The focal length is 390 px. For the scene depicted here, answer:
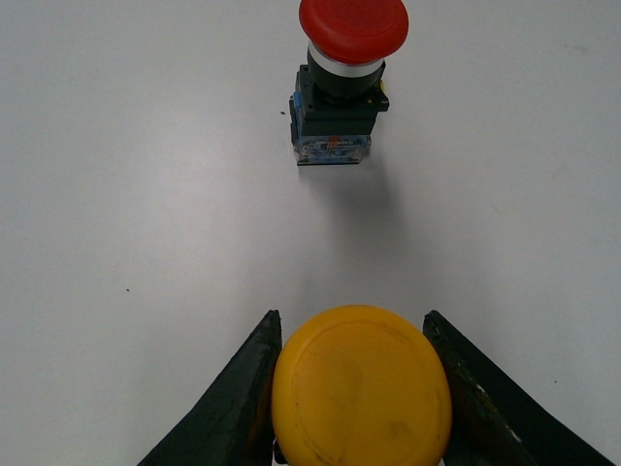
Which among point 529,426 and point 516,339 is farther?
point 516,339

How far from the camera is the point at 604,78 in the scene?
0.770ft

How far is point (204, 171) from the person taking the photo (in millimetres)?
183

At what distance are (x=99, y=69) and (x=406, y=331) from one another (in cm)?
20.2

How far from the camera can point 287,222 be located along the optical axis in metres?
0.18

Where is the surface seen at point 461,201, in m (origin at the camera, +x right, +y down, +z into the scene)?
(0.075, -0.018, 0.193)

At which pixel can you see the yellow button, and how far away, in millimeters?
[361,388], 75 millimeters

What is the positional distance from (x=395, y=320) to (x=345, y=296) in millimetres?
86

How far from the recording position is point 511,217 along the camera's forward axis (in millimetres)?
193

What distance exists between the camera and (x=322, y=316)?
8.5 centimetres

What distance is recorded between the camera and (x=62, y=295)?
15.6 cm

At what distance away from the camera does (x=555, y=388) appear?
16.6 centimetres

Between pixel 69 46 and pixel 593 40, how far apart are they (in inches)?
12.26

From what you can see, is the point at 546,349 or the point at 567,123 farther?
the point at 567,123

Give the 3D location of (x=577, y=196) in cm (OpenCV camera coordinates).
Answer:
(14.1, -2.2, 20.2)

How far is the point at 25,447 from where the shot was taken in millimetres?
138

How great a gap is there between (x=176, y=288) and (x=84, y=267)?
0.04m

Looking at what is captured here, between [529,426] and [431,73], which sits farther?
[431,73]
